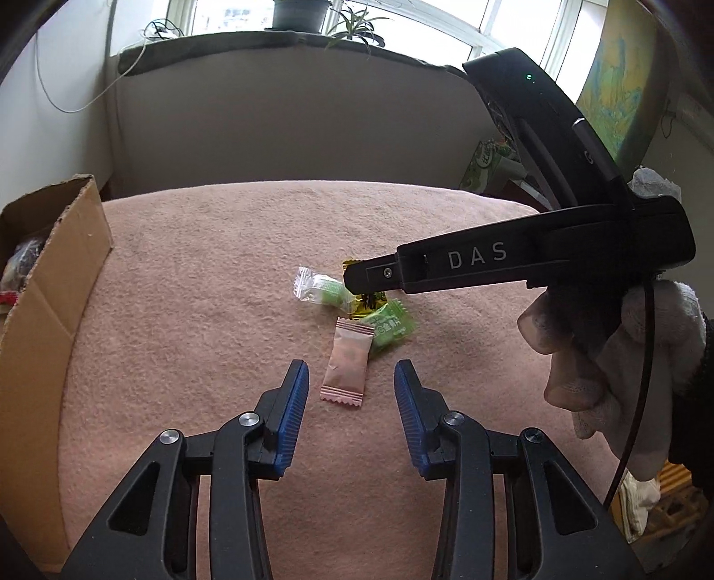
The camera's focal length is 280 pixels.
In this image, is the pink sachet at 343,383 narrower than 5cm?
yes
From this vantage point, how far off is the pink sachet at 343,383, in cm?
The pink sachet at 343,383 sits about 13.9cm away.
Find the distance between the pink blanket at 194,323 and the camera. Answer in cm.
Depth: 14.2cm.
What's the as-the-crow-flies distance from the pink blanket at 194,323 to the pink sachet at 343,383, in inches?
Approximately 3.6in.
